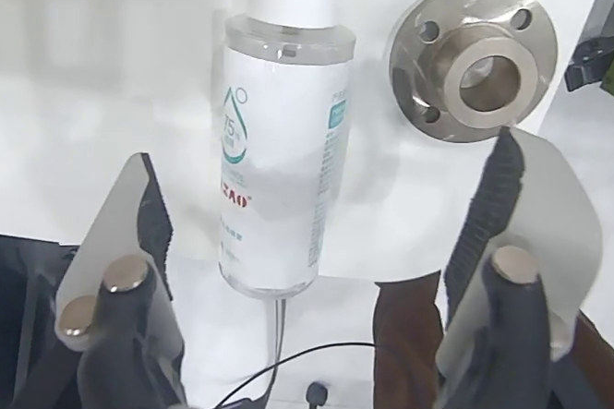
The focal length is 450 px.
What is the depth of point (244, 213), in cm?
14.3
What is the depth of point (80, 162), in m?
0.175
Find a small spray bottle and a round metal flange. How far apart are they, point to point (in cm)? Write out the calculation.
Small spray bottle: at (287, 54), depth ≈ 12.1 cm
Round metal flange: at (472, 58), depth ≈ 13.0 cm
Gap in the image plane ≈ 5.4 cm
Depth gap = 13.0 − 12.1 = 0.9 cm
Total distance = √(gap in the image plane² + depth gap²) = √(5.4² + 0.9²) = 5.5 cm
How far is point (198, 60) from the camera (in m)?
0.154
